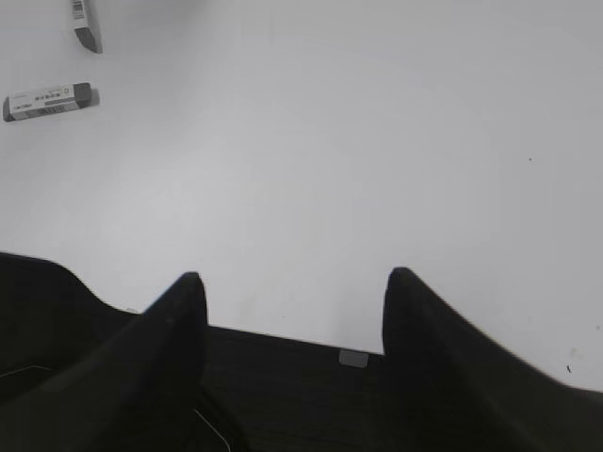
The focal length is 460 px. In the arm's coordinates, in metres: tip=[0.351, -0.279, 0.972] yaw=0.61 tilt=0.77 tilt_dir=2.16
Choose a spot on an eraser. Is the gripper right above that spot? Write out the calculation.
Eraser: pixel (52, 99)
Going straight down, the gripper lands at: (286, 346)
Offset right in the picture ~ -0.168 m
Offset up in the picture ~ 0.170 m
Picture right, in the arm's axes = (cos(yaw), sin(yaw)) = (cos(0.61), sin(0.61)) = (0.820, 0.573)
Picture up, in the arm's axes = (-sin(yaw), cos(yaw)) = (-0.573, 0.820)
Move = offset right * picture right + offset up * picture up = -0.168 * (0.820, 0.573) + 0.170 * (-0.573, 0.820) = (-0.235, 0.043) m
Target = tip + move = (0.351, -0.279) + (-0.235, 0.043) = (0.116, -0.236) m
Distance to move = sqrt((-0.235)**2 + 0.043**2) = 0.239 m
Lined up (within 0.02 m)? 0.239 >= 0.02, so no
